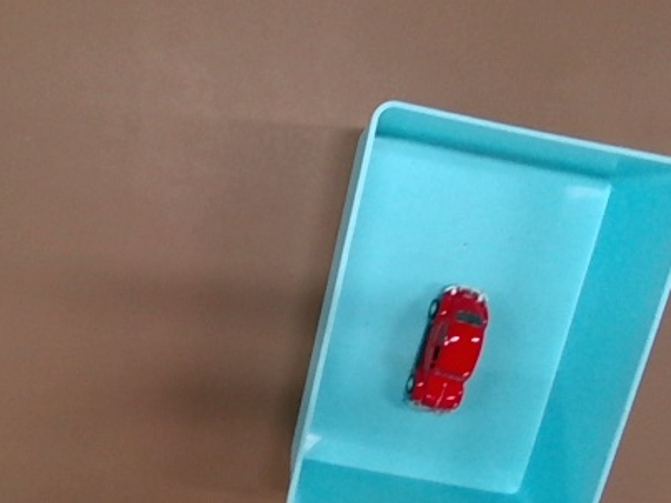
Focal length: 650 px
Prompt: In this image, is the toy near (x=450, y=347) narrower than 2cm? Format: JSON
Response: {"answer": false}

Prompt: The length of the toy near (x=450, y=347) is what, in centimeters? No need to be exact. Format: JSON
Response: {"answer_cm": 11}

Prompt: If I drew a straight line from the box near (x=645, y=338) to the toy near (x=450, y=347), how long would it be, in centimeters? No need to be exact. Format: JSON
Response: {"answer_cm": 14}

